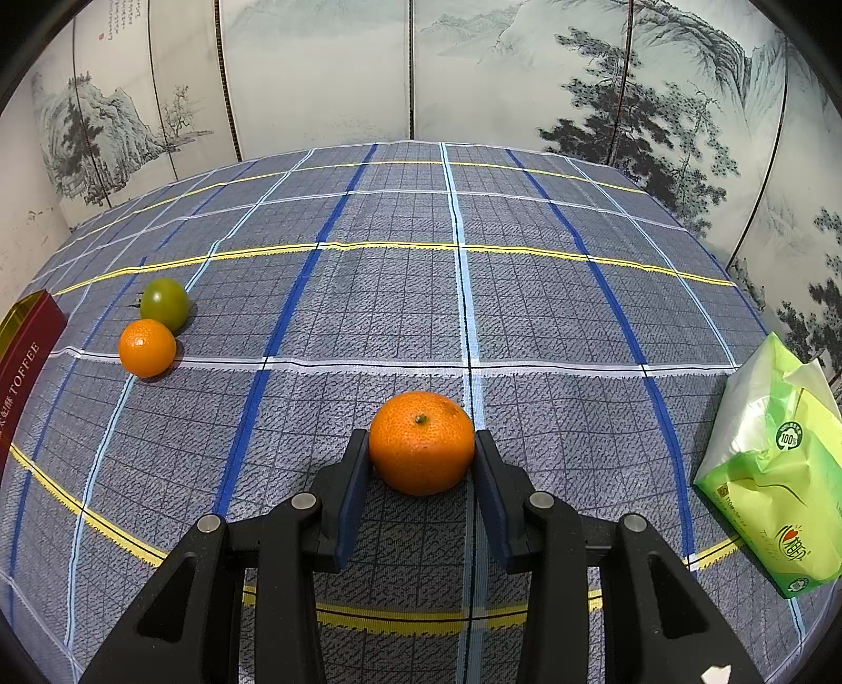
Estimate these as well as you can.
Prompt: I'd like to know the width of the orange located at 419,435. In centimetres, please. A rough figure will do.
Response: 4 centimetres

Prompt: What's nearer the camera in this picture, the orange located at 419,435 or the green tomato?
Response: The orange

